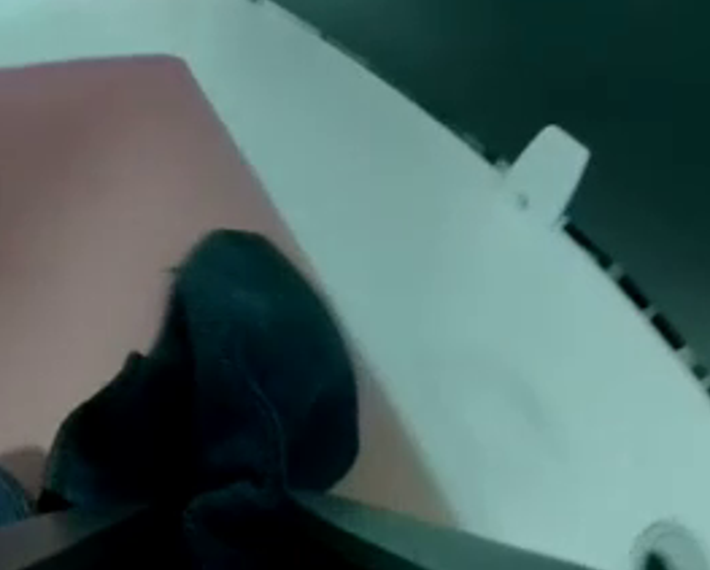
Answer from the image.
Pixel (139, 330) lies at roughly 13 cm from the camera.
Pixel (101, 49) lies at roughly 29 cm from the camera.
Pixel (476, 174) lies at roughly 28 cm from the camera.
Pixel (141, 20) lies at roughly 37 cm from the camera.
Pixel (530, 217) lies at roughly 26 cm from the camera.
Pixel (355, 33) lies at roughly 37 cm from the camera.
